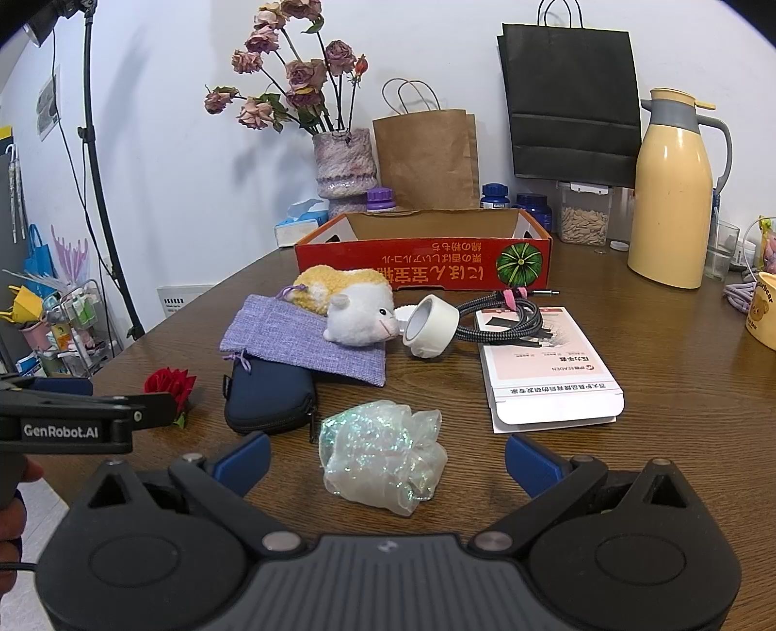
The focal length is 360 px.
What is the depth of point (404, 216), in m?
0.62
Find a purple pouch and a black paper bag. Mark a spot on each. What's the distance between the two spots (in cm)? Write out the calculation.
Purple pouch: pixel (273, 329), depth ≈ 30.3 cm
Black paper bag: pixel (572, 92), depth ≈ 46.5 cm
Difference in the image plane ≈ 62.3 cm
Depth difference = 46.5 − 30.3 = 16.2 cm
Distance = √(difference in the image plane² + depth difference²) = √(62.3² + 16.2²) = 64.4 cm
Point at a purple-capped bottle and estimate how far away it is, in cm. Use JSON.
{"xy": [381, 200], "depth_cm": 68.5}
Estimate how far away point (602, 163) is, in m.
0.51
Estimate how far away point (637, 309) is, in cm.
37.2
